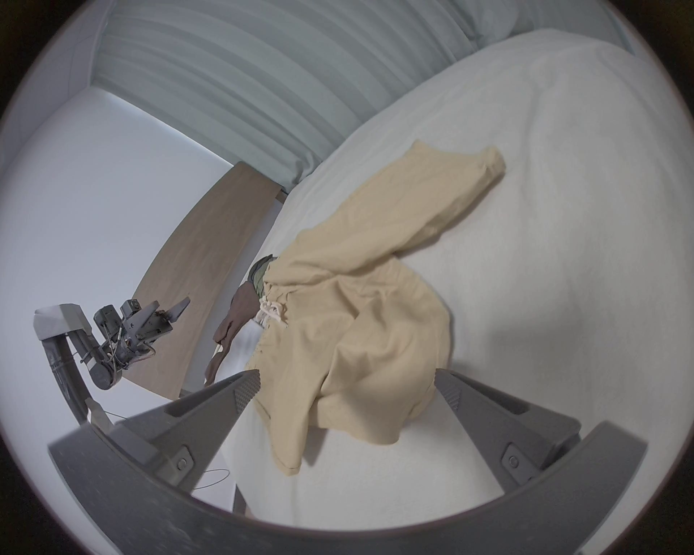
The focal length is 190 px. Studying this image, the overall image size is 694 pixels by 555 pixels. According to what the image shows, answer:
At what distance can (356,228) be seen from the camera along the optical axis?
25.8 centimetres

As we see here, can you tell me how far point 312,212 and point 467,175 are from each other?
19.00 inches

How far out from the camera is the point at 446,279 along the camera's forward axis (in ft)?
0.48

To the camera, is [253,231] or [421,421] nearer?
[421,421]

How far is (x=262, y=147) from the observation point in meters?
1.03

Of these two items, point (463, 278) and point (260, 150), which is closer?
point (463, 278)

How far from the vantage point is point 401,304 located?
0.16 meters

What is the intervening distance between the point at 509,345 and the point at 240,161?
1622 mm

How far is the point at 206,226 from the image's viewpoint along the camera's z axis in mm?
911

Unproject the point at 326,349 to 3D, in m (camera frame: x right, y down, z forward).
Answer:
(-0.018, 0.067, 0.172)

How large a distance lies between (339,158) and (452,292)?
826 mm

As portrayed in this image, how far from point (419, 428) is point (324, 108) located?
4.215 feet

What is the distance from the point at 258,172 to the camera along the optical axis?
3.968 ft

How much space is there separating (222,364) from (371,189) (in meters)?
0.53

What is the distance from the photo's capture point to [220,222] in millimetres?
968

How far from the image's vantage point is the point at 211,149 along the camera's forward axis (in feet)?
3.28

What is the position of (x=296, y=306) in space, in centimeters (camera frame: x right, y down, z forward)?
(-7.8, 4.4, 28.8)

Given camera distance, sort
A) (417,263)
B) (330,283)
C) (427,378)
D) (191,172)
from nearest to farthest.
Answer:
1. (427,378)
2. (417,263)
3. (330,283)
4. (191,172)

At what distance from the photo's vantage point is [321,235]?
1.114 ft

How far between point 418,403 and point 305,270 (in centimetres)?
23.0

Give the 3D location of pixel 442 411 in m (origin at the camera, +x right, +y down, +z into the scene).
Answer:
(0.064, 0.088, 0.100)

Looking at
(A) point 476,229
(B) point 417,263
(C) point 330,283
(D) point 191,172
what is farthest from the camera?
(D) point 191,172

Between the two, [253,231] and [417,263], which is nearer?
[417,263]
